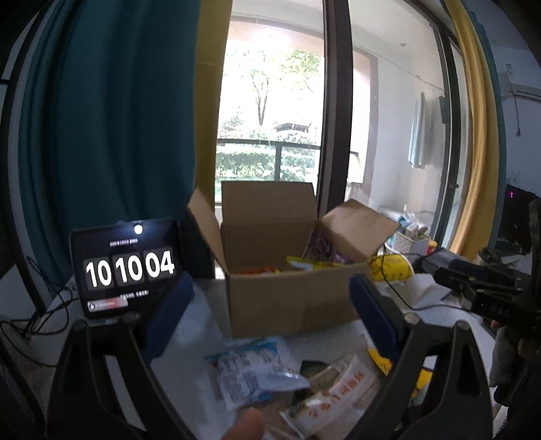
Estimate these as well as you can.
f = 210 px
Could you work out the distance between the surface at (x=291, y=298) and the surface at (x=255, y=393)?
Straight line: 16.2cm.
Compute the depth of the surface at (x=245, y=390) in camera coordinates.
That's 19.7cm.
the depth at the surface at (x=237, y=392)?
That's 19.2cm.
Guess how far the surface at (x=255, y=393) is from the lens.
Estimated at 19.9cm.
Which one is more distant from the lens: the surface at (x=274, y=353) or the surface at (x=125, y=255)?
I think the surface at (x=125, y=255).
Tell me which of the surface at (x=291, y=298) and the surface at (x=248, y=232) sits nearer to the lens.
The surface at (x=291, y=298) is closer.
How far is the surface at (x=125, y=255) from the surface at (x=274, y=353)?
I'd say 32.1cm.
